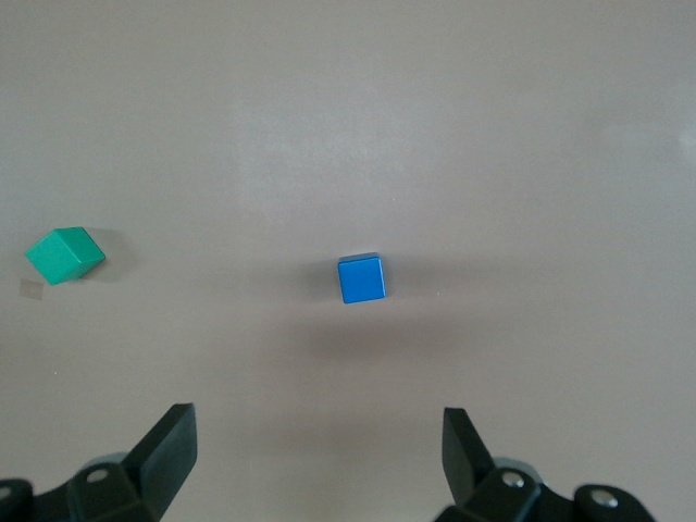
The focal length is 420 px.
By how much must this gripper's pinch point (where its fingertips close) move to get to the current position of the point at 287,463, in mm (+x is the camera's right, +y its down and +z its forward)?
(-76, 218, 415)

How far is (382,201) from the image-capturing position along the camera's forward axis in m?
0.523

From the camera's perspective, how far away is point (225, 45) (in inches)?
19.60

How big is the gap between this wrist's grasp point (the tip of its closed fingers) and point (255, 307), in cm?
39.8

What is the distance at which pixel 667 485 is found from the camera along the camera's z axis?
57.7cm

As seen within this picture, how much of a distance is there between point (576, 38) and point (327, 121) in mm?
310

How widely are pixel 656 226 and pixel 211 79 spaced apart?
58.0cm

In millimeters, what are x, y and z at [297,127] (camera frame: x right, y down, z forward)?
(-65, -164, 511)

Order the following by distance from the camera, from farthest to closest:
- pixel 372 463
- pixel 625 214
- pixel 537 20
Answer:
1. pixel 372 463
2. pixel 625 214
3. pixel 537 20

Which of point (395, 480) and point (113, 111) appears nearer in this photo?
point (113, 111)

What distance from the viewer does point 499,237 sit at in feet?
1.734

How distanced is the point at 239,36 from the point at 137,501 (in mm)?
519

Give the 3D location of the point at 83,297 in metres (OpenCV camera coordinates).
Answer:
(-0.350, 0.045, 0.546)

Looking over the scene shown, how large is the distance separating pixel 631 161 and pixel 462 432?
0.526 m

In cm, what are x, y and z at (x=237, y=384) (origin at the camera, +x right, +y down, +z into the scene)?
(-15.1, 16.3, 56.2)

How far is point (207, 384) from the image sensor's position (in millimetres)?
562

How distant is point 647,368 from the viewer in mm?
553

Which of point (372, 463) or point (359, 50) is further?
point (372, 463)

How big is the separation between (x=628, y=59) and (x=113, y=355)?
74.5cm

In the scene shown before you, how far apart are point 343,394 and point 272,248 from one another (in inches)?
8.47

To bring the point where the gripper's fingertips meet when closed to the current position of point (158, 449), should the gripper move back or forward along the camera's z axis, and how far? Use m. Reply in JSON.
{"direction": "back", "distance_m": 0.044}

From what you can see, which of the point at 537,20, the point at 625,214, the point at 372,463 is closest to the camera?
the point at 537,20

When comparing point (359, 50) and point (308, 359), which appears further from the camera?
point (308, 359)

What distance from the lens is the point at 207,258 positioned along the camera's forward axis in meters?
0.537

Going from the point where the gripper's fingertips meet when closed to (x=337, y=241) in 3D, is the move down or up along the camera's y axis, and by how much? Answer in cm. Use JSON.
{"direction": "up", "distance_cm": 8.6}

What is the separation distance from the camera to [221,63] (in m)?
0.501

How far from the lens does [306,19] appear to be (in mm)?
493
